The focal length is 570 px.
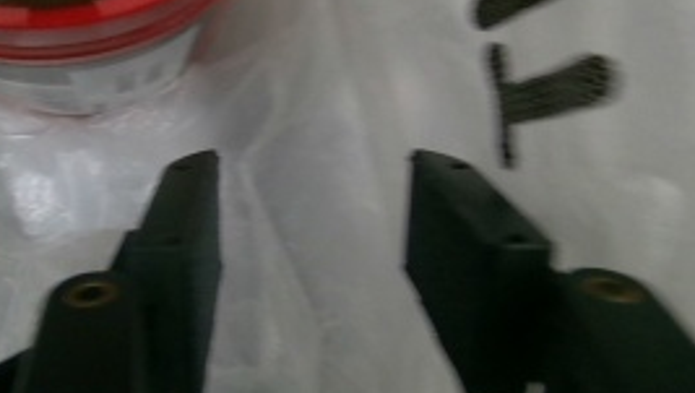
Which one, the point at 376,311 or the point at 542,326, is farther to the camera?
the point at 376,311

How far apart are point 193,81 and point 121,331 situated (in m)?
0.081

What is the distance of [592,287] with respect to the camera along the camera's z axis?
0.073 metres

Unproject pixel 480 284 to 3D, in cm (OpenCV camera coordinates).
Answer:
(1.7, 1.1, 7.6)

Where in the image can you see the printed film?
[631,167]

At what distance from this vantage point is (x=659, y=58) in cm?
18.1

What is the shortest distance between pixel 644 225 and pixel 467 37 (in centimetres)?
7.8

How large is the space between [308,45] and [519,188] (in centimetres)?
7.1

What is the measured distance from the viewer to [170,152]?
12.7 centimetres

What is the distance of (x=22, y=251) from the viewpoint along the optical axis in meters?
0.116

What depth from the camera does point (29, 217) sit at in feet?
0.382

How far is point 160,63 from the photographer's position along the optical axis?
0.087 metres

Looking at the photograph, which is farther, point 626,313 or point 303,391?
point 303,391

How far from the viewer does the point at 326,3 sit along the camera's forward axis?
0.139m

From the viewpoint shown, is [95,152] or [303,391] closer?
[95,152]

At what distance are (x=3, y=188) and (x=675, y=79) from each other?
189mm

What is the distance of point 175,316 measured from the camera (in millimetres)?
71

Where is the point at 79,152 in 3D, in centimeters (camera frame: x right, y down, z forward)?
(-6.0, -1.0, 11.9)
